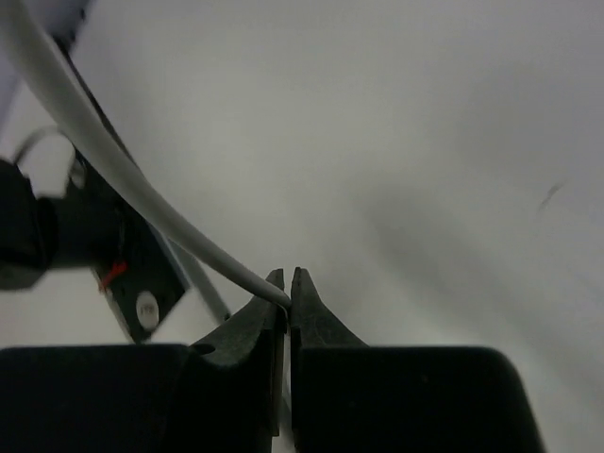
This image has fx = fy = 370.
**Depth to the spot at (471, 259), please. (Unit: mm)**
177 millimeters

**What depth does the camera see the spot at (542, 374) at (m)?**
0.161 meters

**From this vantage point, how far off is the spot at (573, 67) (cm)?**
15.5 centimeters

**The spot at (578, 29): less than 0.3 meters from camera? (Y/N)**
Y

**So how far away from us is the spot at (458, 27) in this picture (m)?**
0.180 meters

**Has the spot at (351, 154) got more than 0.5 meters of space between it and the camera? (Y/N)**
N

